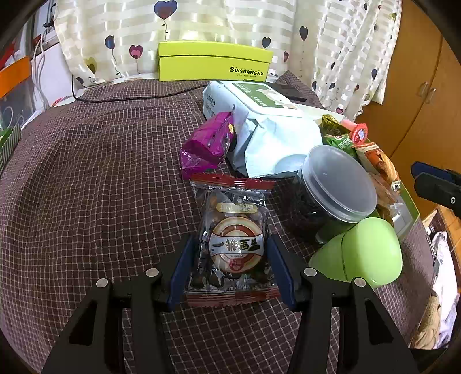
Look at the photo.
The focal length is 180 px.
Looking at the yellow-green box at 183,60 and the round label at 236,239, what sits nearer the lens is the round label.
The real-world width of the round label at 236,239 is close to 3.5 cm.
